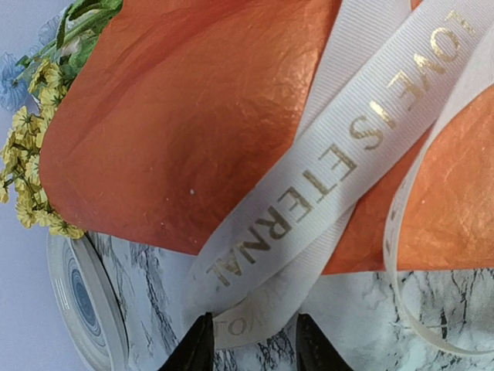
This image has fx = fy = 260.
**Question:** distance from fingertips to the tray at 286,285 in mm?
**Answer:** Tray not found

**Question:** The orange paper at 193,116 is on the left or the right of the end effector?
**Answer:** Left

**Question:** Where in the image do you see the round white roll, and how far from the camera (in mm)?
**Answer:** 81,301, 242 millimeters

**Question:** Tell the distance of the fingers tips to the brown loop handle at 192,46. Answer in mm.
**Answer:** Brown loop handle not found

